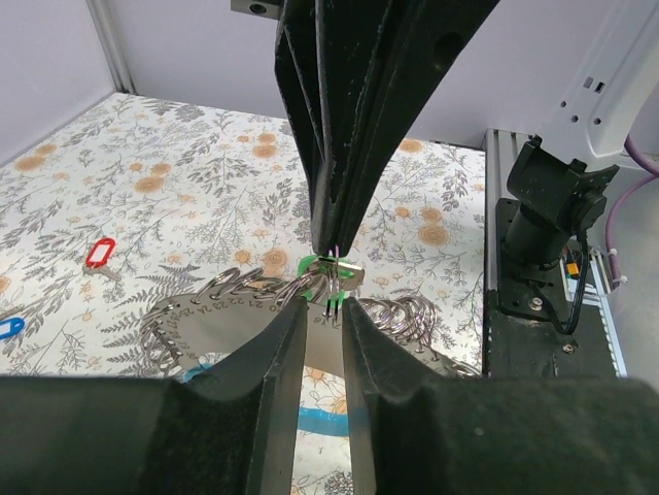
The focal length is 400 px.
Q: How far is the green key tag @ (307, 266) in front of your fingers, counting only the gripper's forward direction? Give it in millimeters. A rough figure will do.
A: 14
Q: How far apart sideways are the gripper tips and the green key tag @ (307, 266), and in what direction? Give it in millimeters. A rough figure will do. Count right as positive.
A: -6
